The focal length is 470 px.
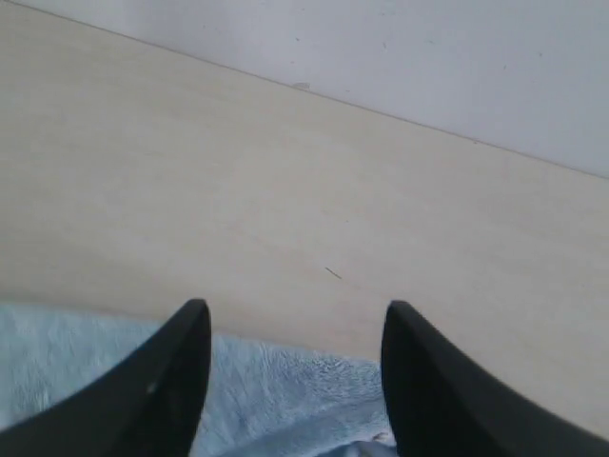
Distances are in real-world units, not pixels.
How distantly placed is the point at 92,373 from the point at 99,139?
26.1 centimetres

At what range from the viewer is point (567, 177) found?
547mm

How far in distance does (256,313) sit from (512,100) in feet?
1.157

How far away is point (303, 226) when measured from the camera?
467 mm

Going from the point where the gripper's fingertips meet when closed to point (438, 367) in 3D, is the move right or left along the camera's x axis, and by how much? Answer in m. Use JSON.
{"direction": "right", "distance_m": 0.025}

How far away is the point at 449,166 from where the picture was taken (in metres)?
0.541

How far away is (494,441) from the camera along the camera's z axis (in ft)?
0.207

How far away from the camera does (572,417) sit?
0.381 m

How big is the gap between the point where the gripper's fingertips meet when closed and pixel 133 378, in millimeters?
50

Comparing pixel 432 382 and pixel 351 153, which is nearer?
pixel 432 382

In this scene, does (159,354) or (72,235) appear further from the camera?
(72,235)

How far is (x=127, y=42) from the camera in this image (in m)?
0.623

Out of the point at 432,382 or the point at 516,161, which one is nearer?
the point at 432,382

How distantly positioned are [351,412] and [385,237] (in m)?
0.172

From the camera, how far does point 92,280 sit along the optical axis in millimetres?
411

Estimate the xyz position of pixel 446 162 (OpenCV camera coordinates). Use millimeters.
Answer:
(166, -54, 543)

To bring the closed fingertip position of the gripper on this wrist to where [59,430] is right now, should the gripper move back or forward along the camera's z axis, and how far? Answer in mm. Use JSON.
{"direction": "back", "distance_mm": 58}

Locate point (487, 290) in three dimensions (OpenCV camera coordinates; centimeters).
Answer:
(17.3, 7.7, 44.3)

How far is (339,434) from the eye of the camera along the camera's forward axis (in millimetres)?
353

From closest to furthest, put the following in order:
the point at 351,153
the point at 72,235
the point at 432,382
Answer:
the point at 432,382 → the point at 72,235 → the point at 351,153

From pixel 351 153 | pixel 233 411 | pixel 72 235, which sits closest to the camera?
pixel 233 411

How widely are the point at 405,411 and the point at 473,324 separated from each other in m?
0.351

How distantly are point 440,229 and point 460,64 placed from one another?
0.176 meters

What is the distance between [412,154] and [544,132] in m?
0.145

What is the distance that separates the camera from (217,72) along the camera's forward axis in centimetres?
60.3

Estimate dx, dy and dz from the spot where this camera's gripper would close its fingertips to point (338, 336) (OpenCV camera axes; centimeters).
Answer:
(3.1, 7.7, 28.1)

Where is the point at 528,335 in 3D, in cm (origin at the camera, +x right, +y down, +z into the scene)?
(20.0, 11.2, 41.9)
